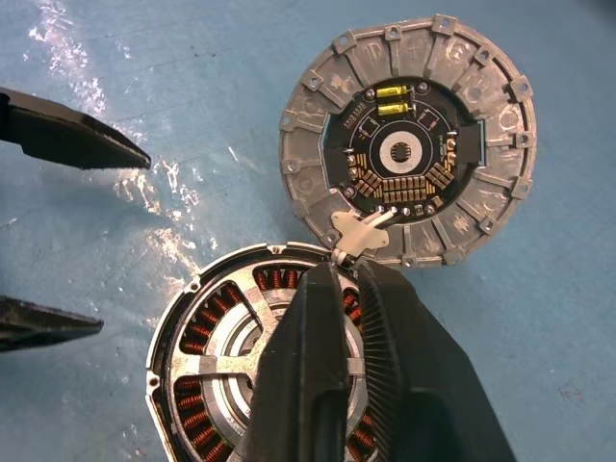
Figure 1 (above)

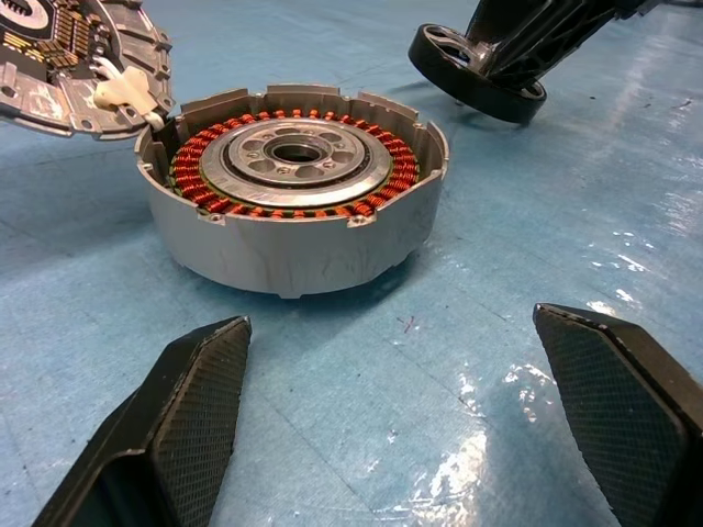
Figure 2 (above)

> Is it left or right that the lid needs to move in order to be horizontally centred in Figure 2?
right
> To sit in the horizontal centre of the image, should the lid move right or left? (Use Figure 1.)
left
